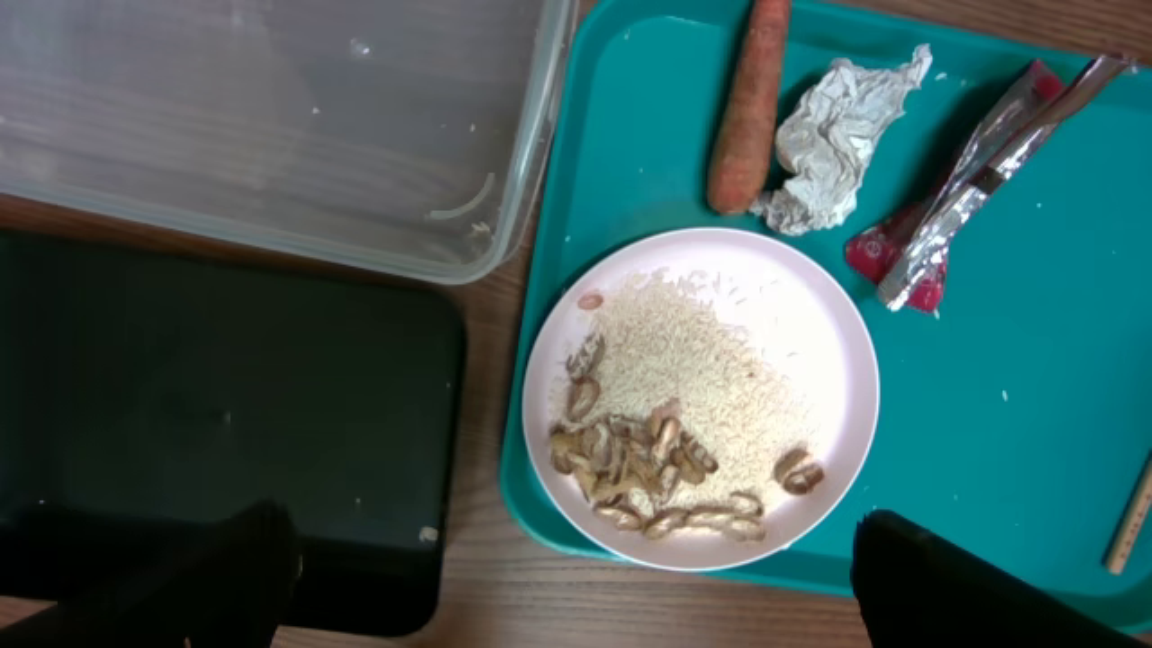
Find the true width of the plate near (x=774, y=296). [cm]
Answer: 18.6 cm
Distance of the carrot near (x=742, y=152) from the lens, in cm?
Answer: 27.4 cm
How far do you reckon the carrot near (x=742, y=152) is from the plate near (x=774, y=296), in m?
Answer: 0.078 m
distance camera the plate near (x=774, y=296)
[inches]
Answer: 12.1 in
